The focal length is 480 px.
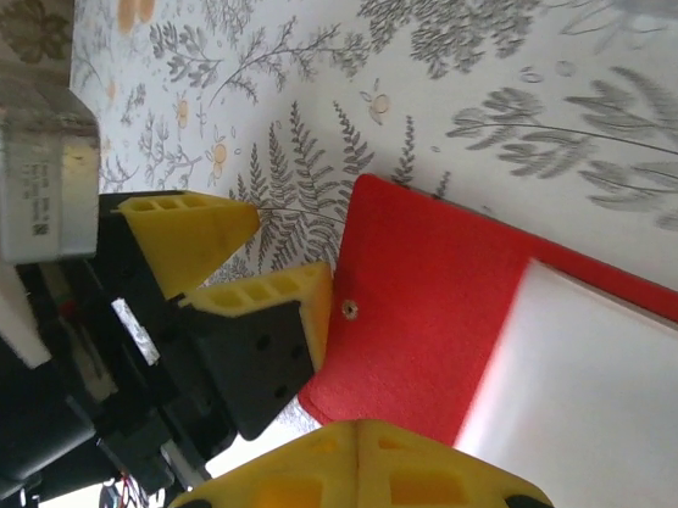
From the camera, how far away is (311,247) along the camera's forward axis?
22.3cm

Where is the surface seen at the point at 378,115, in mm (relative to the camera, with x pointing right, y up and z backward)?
(16, 56, -191)

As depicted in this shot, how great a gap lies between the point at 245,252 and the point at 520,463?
0.174 m

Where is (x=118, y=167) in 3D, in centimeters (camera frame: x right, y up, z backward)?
(-18.4, 7.3, -40.3)

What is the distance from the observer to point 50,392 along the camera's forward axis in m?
0.152

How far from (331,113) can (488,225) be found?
0.095 metres

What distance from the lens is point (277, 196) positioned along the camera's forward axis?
0.242 metres

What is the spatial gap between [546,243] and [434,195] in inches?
1.81

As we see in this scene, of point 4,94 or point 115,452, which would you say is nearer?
point 4,94

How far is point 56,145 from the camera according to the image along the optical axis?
12.1 cm

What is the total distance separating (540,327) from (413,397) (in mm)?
57

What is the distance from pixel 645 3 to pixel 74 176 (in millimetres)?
157

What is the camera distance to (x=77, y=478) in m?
0.365

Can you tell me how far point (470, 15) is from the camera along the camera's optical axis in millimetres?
160

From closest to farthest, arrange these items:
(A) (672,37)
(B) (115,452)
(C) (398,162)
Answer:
(A) (672,37) < (B) (115,452) < (C) (398,162)

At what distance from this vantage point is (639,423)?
125 millimetres

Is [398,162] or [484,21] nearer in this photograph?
[484,21]

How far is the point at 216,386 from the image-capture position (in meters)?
0.156

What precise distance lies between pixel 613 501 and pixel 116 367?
15.9 cm

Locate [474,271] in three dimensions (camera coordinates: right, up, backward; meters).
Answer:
(0.045, -0.006, -0.156)

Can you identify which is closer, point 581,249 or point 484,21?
point 581,249

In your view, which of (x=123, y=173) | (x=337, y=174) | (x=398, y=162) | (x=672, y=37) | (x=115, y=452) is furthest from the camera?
(x=123, y=173)

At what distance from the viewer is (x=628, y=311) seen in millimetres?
125
